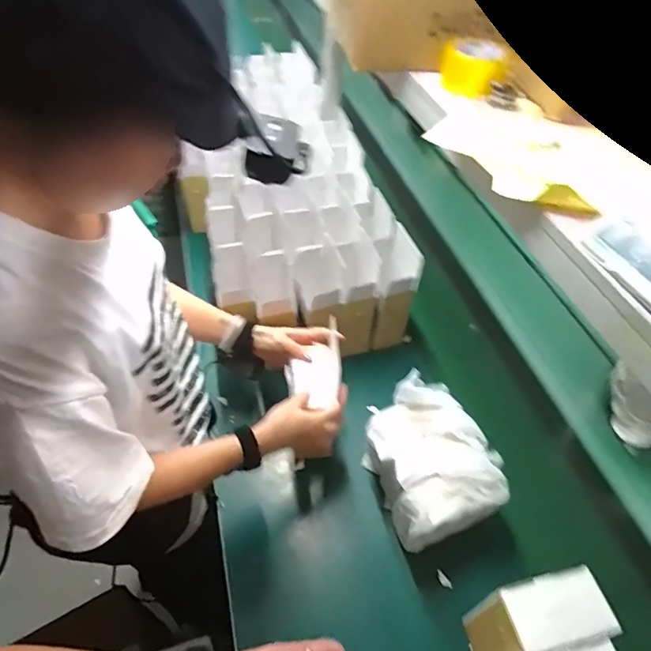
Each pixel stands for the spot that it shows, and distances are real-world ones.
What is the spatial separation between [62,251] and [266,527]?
1.755 ft

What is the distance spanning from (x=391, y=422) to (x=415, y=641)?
0.30m

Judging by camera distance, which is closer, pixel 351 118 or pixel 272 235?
pixel 272 235

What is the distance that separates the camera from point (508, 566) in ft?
2.32

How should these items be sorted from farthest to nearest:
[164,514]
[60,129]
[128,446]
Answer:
[164,514] → [128,446] → [60,129]

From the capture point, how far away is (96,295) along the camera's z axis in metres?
0.47

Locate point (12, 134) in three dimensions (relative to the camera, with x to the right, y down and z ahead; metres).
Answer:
(-0.231, -0.141, 0.343)

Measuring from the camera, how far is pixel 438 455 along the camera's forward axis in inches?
27.33

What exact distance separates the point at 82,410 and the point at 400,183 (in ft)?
3.33

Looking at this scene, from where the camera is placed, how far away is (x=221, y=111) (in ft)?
1.27

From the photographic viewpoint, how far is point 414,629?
25.69 inches

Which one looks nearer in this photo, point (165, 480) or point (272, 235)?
point (165, 480)

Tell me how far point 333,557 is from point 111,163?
62.9 cm

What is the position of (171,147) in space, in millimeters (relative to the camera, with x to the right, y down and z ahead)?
(-151, -174, 456)

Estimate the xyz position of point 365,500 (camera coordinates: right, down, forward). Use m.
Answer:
(0.066, 0.290, 0.773)

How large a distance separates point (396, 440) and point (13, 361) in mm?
519

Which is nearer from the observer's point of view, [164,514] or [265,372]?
[164,514]

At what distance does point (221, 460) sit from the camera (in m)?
0.59

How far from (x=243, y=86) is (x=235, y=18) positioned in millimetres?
1104

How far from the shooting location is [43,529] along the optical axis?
0.45 meters

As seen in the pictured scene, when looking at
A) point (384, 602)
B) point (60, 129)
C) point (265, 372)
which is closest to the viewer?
point (60, 129)

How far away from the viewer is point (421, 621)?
25.86 inches

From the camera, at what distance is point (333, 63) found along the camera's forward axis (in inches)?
43.48
